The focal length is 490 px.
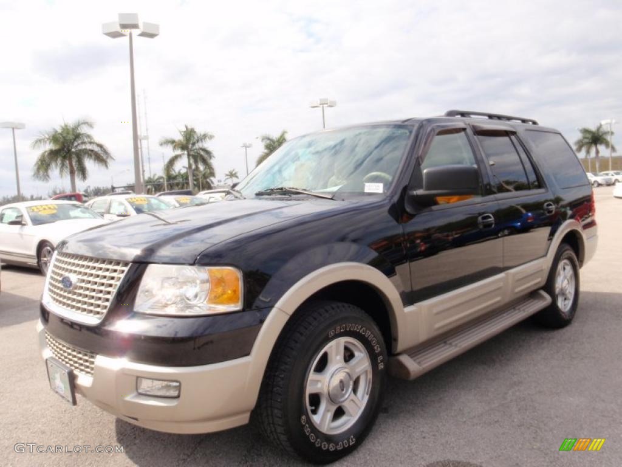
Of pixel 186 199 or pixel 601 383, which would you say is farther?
pixel 186 199

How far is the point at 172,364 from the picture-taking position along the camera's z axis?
209 cm

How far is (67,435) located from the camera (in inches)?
116

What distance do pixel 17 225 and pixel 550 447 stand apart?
398 inches

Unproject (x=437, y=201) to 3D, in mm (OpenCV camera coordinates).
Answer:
(803, -203, 3141)

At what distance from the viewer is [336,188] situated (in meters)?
3.28

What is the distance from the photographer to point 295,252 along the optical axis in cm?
240

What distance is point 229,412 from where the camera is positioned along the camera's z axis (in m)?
2.20

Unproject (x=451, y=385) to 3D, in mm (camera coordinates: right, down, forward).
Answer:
(987, 1064, 3461)

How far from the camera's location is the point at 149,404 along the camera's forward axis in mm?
2125

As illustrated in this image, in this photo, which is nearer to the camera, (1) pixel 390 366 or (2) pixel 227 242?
(2) pixel 227 242

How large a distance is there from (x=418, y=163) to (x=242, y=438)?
6.53ft

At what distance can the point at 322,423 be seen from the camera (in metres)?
2.50

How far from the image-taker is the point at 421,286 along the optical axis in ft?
9.86

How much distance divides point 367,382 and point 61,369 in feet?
5.19

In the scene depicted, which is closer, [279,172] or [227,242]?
[227,242]

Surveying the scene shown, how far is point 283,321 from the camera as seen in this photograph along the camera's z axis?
2.28m

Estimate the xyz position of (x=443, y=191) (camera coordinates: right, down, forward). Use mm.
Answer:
(803, -256, 2984)

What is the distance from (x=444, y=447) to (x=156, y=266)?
1.78m

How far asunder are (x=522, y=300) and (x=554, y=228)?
74 cm

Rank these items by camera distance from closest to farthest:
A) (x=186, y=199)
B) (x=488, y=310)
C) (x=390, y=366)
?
(x=390, y=366), (x=488, y=310), (x=186, y=199)

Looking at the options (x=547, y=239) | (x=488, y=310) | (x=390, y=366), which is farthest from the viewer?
(x=547, y=239)

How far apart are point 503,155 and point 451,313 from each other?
1578 millimetres
